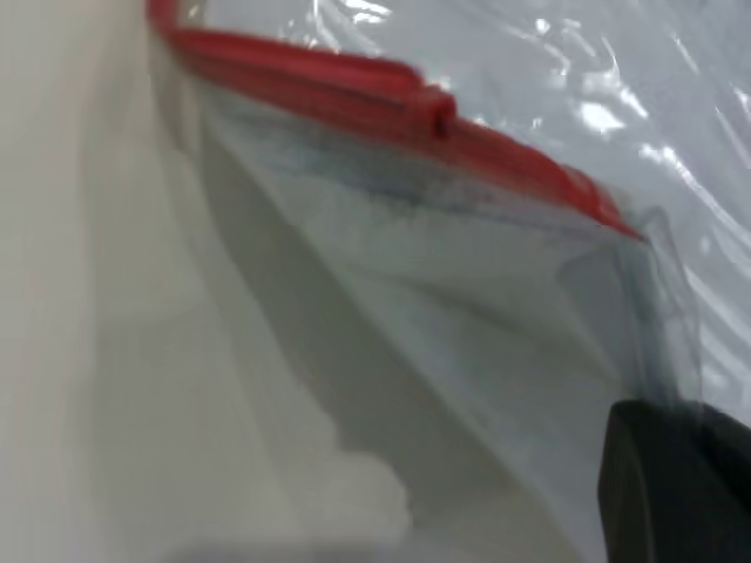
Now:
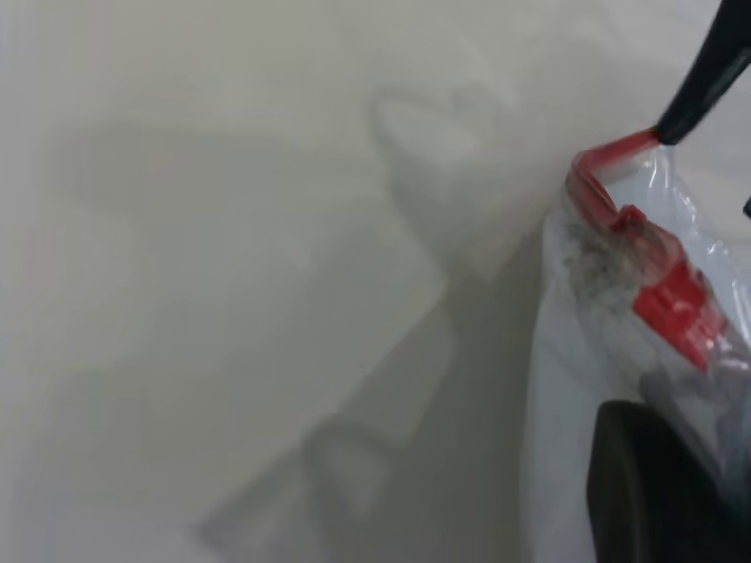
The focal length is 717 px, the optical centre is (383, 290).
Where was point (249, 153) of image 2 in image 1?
out of view
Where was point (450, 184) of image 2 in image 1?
out of view
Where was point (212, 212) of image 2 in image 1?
out of view
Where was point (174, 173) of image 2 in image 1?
out of view
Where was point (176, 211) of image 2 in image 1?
out of view
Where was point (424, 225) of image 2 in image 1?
out of view
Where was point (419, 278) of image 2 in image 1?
out of view
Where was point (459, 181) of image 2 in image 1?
out of view
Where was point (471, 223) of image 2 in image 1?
out of view
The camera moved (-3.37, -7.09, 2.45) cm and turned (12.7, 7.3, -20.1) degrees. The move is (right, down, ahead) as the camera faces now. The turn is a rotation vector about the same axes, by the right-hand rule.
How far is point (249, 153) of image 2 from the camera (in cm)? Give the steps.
Same point in image 1: out of view, so can't triangulate
Depth by eye ≈ 24.8 cm
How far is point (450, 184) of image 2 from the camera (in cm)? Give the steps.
Same point in image 1: out of view, so can't triangulate
Depth by eye ≈ 27.7 cm
